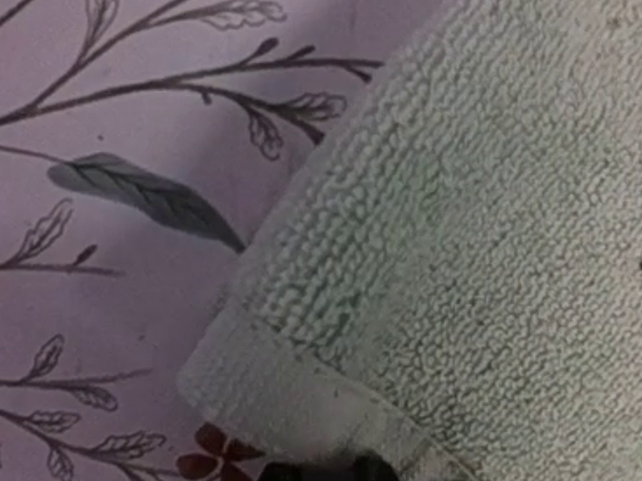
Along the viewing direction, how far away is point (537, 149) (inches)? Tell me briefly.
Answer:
From the viewpoint of this photo, point (537, 149) is 3.6 in away.
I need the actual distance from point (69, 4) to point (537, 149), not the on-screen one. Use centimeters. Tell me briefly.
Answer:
distance from point (69, 4) to point (537, 149) is roughly 8.1 cm
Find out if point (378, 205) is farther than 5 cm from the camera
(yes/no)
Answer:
Yes.
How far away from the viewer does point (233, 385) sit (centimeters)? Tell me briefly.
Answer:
From the lens, point (233, 385) is about 8.7 cm away.
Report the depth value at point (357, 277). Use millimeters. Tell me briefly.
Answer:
The distance from the camera to point (357, 277) is 87 mm.
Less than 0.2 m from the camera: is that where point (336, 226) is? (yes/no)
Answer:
Yes.
